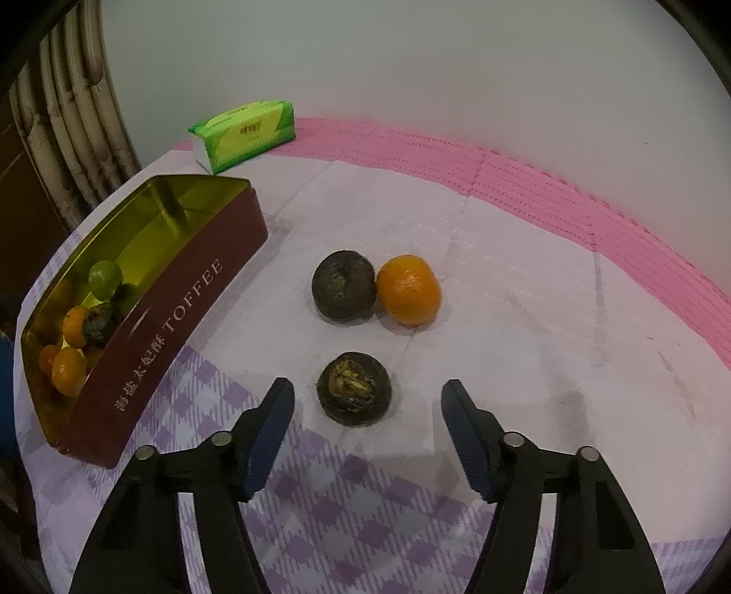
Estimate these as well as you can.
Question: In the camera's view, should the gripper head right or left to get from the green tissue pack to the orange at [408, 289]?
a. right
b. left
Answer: a.

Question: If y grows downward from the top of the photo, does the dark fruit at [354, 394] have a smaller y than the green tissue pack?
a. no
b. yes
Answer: a.

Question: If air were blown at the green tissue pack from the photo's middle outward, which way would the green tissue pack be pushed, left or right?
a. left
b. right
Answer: a.

